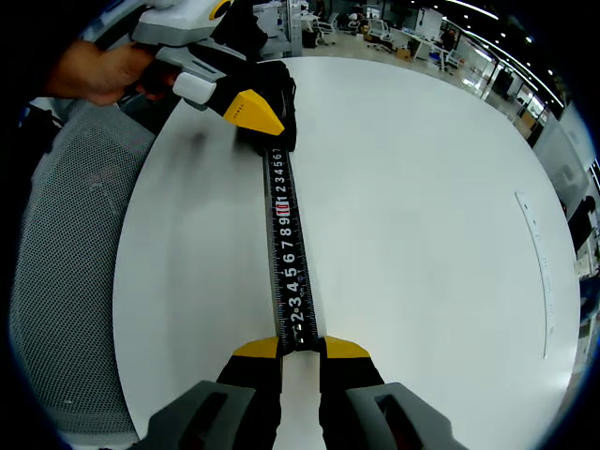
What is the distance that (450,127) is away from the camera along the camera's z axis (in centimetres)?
20.5

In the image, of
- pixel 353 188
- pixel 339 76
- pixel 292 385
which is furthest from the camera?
pixel 339 76

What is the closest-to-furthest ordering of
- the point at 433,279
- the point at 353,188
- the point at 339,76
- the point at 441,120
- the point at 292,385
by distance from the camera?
1. the point at 292,385
2. the point at 433,279
3. the point at 353,188
4. the point at 441,120
5. the point at 339,76

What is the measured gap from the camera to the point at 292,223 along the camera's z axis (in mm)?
134

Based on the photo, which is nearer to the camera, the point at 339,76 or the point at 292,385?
the point at 292,385

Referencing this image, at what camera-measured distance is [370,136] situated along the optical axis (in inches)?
7.41

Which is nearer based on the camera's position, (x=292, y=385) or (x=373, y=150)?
(x=292, y=385)

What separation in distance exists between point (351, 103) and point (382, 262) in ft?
0.688

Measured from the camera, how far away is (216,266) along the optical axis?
5.67 inches

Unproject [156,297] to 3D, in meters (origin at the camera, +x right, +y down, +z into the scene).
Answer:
(-0.130, 0.052, 0.135)

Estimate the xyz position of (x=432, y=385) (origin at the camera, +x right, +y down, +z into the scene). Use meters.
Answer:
(0.105, 0.120, 0.101)

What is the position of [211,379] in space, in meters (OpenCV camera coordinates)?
(-0.070, 0.108, 0.112)

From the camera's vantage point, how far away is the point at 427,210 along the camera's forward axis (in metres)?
0.155

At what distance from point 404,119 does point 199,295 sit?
0.995 feet

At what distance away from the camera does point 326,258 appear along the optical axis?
0.144 meters

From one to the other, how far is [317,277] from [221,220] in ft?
0.302

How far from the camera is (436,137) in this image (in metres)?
0.193

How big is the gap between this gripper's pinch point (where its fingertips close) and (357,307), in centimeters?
3.7

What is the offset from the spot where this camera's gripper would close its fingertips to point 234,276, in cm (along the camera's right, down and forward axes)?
(-5.5, -3.4, 1.6)

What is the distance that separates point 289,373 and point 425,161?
0.237 m

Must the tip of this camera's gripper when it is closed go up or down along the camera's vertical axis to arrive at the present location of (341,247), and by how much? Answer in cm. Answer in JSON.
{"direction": "up", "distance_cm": 5.5}

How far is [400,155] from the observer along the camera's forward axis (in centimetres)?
17.8

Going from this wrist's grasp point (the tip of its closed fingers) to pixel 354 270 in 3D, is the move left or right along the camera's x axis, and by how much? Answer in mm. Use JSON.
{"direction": "right", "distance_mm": 34}

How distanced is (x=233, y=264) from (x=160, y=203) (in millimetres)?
117

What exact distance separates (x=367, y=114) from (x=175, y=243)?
10.13 inches

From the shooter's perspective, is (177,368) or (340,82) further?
(340,82)

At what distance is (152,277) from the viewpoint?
0.142m
